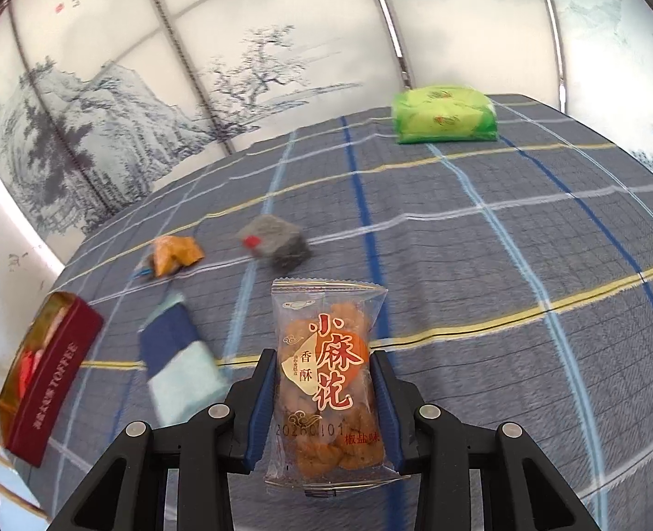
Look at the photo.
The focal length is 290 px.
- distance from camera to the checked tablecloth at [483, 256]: 177 millimeters
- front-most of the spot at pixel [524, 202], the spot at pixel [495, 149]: The spot at pixel [524, 202]
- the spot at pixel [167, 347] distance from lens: 184 millimeters
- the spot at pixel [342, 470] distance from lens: 83 millimeters
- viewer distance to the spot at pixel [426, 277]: 180 millimeters
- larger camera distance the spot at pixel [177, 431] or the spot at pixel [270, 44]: The spot at pixel [270, 44]
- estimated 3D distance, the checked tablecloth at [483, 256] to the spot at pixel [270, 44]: 665 millimeters
